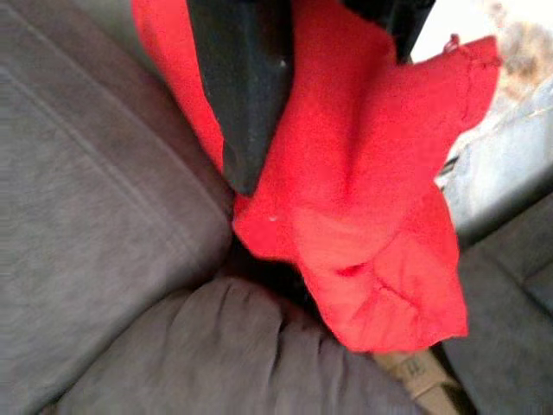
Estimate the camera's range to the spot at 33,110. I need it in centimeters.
16.6
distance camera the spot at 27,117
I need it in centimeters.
16.3
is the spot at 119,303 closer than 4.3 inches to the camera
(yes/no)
No
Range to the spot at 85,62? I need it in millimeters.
199
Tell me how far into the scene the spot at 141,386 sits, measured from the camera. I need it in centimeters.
17.2
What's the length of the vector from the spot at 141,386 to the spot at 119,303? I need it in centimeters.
5.2
